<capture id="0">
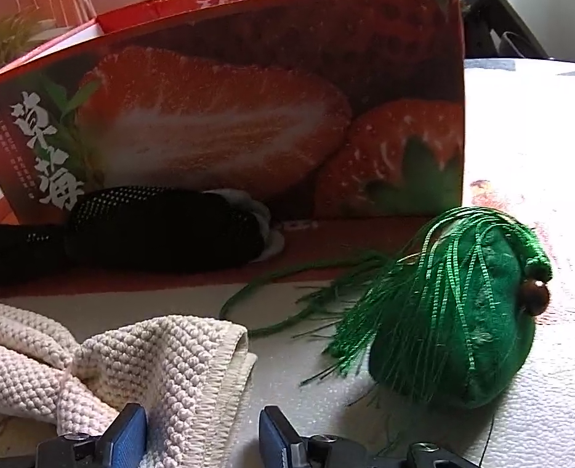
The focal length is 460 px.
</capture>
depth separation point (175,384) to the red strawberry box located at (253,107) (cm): 10.5
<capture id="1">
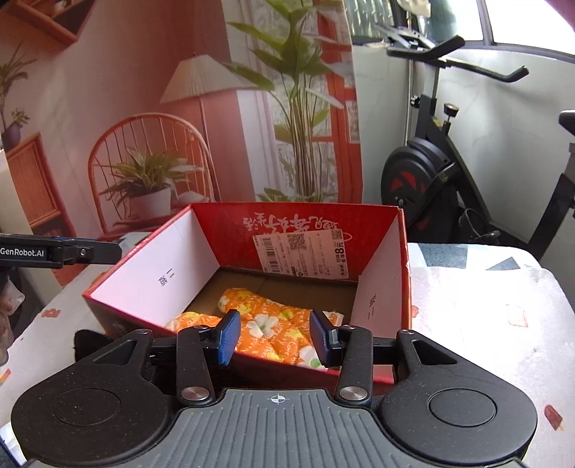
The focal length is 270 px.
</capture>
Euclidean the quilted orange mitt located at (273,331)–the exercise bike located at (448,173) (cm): 81.6
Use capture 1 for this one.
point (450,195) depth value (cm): 78.5
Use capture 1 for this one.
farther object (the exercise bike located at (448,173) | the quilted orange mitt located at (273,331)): exercise bike
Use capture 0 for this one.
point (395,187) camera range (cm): 25.3
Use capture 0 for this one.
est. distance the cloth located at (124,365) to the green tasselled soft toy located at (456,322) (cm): 11.1
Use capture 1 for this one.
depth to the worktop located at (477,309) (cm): 29.3
